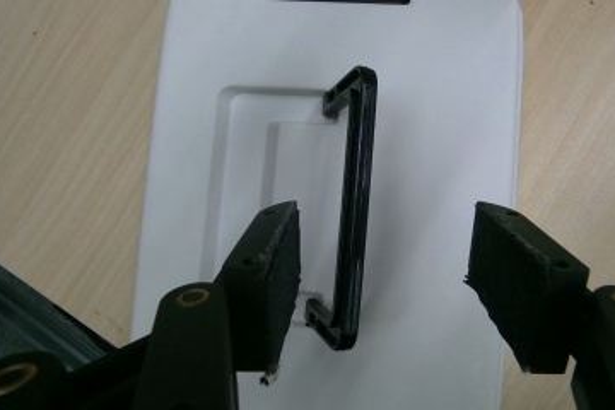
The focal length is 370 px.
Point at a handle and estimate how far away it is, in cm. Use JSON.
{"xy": [354, 205], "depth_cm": 13.1}
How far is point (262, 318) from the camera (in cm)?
7.4
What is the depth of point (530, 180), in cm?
19.2
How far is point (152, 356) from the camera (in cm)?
5.6
